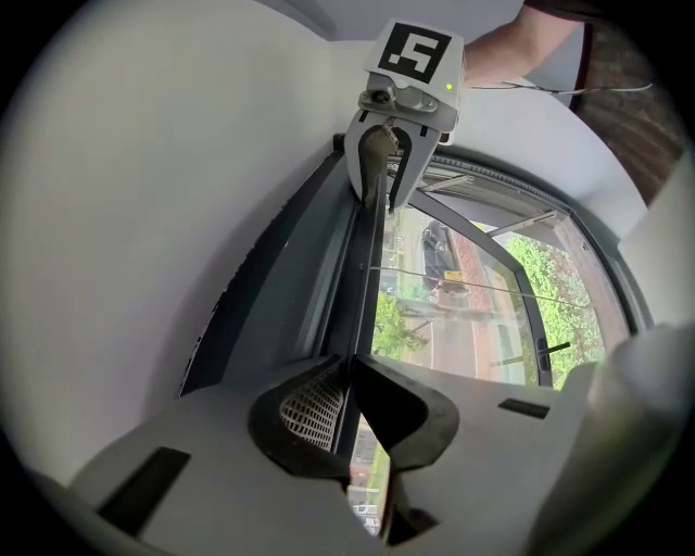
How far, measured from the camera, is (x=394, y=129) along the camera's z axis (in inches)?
4.94

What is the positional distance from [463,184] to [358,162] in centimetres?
42.5

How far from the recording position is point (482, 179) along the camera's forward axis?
34.4 centimetres

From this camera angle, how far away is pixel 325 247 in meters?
0.135

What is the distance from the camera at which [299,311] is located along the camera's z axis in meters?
0.110

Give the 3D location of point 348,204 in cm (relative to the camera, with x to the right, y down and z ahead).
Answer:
(0.1, -7.4, 16.1)

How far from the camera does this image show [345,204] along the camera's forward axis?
0.159m

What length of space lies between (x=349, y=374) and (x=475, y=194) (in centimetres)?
59.3

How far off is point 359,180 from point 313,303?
0.445 ft

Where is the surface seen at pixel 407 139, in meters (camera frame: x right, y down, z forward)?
(0.057, -0.130, 0.124)

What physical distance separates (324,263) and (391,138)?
160 mm

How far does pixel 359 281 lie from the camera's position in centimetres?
13.7

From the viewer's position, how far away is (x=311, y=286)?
0.119 meters

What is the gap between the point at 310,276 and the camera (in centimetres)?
12.1

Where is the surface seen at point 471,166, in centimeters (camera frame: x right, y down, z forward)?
(33.0, -29.2, 32.5)

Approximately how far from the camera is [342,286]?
137 mm
